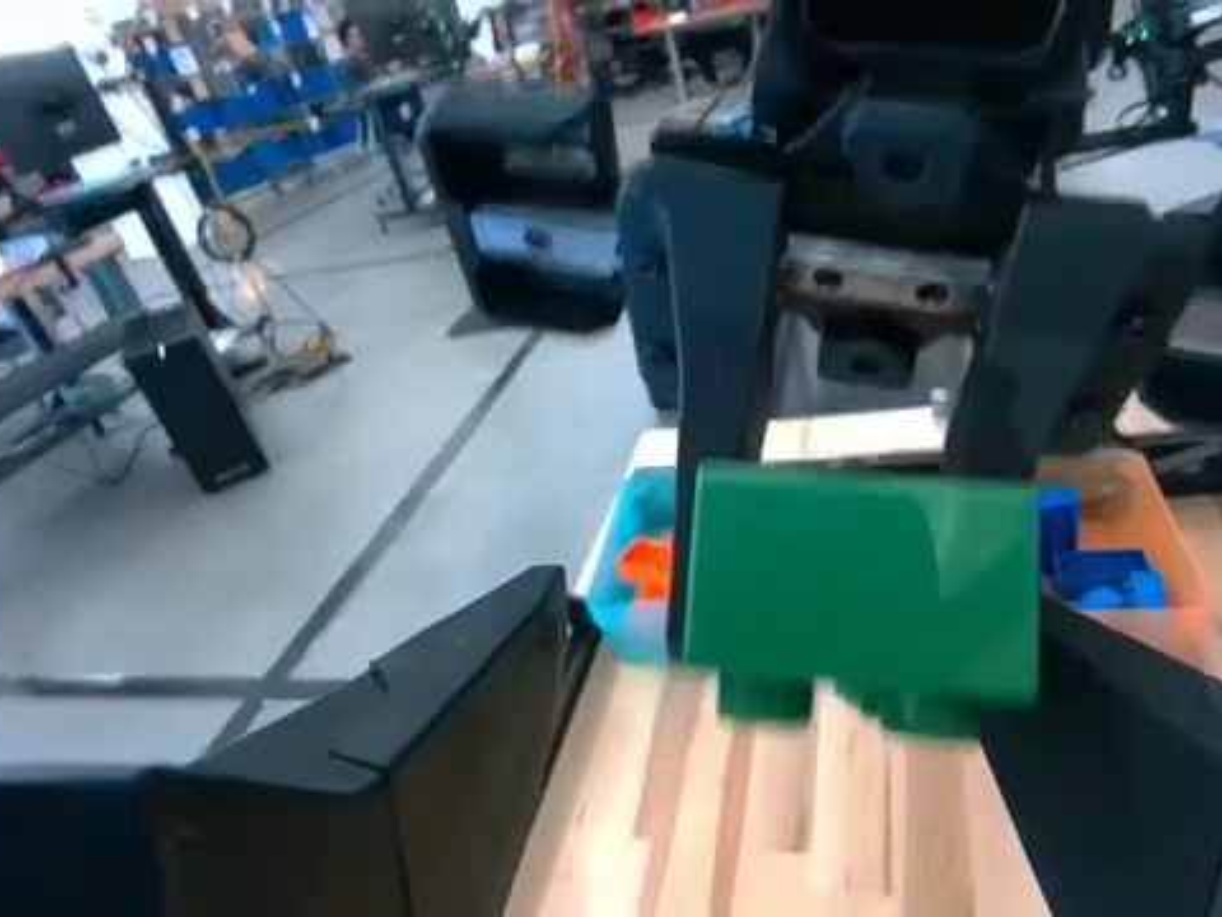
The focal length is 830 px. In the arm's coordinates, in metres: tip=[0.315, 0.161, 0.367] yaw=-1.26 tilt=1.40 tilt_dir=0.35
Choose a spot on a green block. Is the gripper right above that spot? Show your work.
Green block: at (861, 569)
Going straight down, the gripper lands: below the image
Offset right in the image ~ 0.011 m
Offset up in the image ~ -0.019 m, after correcting for the viewing angle (in raw pixels, the point is above the landing spot)
Image right, in the arm's axes = (cos(yaw), sin(yaw)) = (cos(-1.26), sin(-1.26)) = (0.306, -0.952)
Image up, in the arm's axes = (-sin(yaw), cos(yaw)) = (0.952, 0.306)
Move = offset right * image right + offset up * image up = 0.011 * (0.306, -0.952) + (-0.019) * (0.952, 0.306) = (-0.015, -0.016) m
New position = tip + move = (0.315, 0.161) + (-0.015, -0.016) = (0.300, 0.145) m
Length of the move = sqrt((-0.015)**2 + (-0.016)**2) = 0.022 m
Lined up (within 0.02 m)? 0.022 >= 0.02, so no
